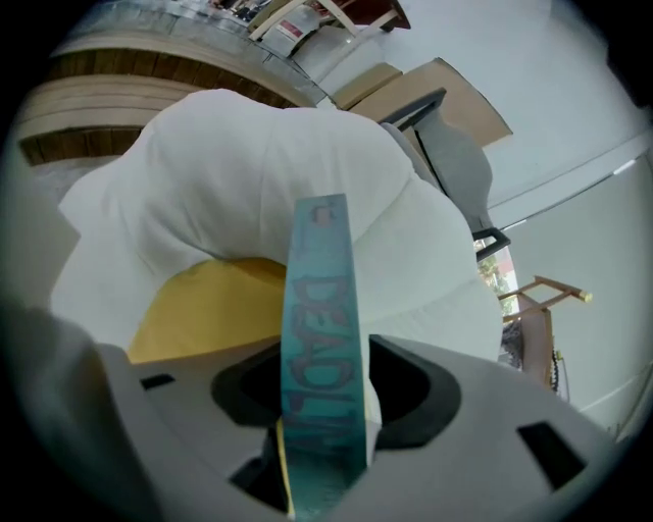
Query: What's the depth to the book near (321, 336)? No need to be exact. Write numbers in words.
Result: Seven centimetres.
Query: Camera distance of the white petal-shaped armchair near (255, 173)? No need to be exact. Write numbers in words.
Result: Thirteen centimetres.
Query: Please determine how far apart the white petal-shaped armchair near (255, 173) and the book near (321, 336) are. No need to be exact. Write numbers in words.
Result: Sixteen centimetres.
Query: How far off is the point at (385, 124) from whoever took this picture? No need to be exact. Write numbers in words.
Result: Twenty-eight centimetres.
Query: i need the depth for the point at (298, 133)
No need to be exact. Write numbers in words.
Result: Fifteen centimetres.
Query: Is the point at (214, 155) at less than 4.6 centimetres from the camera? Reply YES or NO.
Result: NO.
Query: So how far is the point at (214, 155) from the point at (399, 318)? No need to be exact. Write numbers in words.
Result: Thirty-eight centimetres.
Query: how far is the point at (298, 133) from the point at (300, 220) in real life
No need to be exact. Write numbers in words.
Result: Thirteen centimetres.
